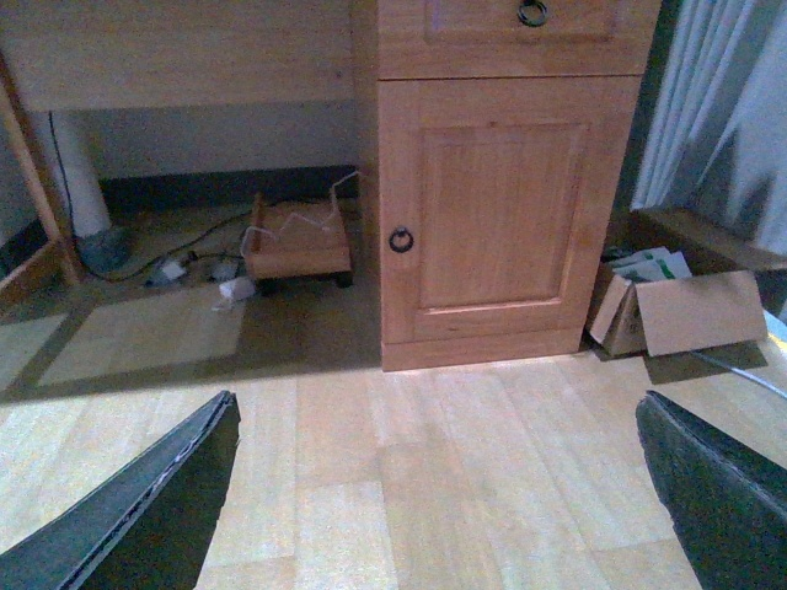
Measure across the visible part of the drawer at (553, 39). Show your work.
Physical span: about 39.8 cm
Edges: (379, 39), (649, 39)
Span in pixels = 649 - 379 = 270 px
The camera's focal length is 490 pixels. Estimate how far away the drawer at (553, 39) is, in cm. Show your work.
Depth = focal length * physical span / span in pixels = 490 * 39.8 / 270 = 72.2 cm
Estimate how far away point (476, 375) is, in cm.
95.1
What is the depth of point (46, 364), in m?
1.01
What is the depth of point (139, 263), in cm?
140.6
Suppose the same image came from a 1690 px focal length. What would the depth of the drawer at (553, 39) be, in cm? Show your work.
Depth = focal length * physical span / span in pixels = 1690 * 39.8 / 270 = 249.1 cm
